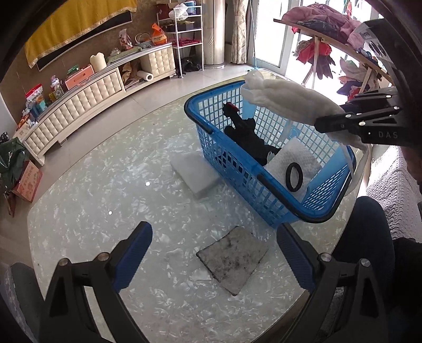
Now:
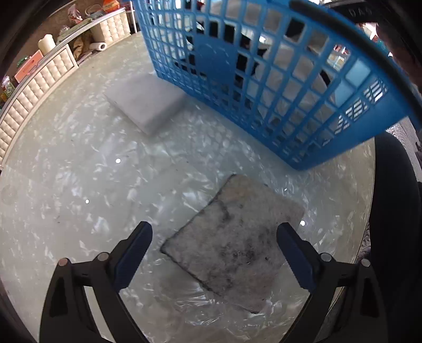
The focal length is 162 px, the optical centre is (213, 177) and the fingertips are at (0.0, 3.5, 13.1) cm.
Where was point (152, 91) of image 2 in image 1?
[201, 172]
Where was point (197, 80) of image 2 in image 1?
[226, 171]
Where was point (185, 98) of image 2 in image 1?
[219, 179]
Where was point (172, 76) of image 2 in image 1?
[213, 164]
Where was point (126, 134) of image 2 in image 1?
[183, 192]
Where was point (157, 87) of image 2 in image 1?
[204, 169]
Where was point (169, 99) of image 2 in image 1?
[210, 179]
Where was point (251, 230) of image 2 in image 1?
[239, 253]
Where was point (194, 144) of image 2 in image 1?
[220, 206]
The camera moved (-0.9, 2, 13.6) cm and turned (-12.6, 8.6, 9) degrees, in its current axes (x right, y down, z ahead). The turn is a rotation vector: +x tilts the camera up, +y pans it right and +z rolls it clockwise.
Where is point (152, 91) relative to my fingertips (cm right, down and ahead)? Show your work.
In image 1: (201, 172)
Lens distortion: too large to triangulate
Depth by eye ≈ 14.7 cm
Right of the camera ≈ -6.5 cm
Down from the camera ≈ -9.1 cm
From the fingertips = (right, down, depth) - fingertips = (-6.5, -9.1, 14.7) - (0.0, 3.5, 13.1) = (-6.5, -12.6, 1.6) cm
Between the fingers? no
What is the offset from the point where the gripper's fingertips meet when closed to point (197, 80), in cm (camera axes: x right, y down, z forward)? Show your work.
In image 1: (226, 171)
Lens distortion: too large to triangulate
Depth by eye ≈ 13.6 cm
Right of the camera ≈ -1.5 cm
Down from the camera ≈ -9.3 cm
From the fingertips = (right, down, depth) - fingertips = (-1.5, -9.3, 13.6) - (0.0, 3.5, 13.1) = (-1.5, -12.8, 0.5) cm
Between the fingers? no
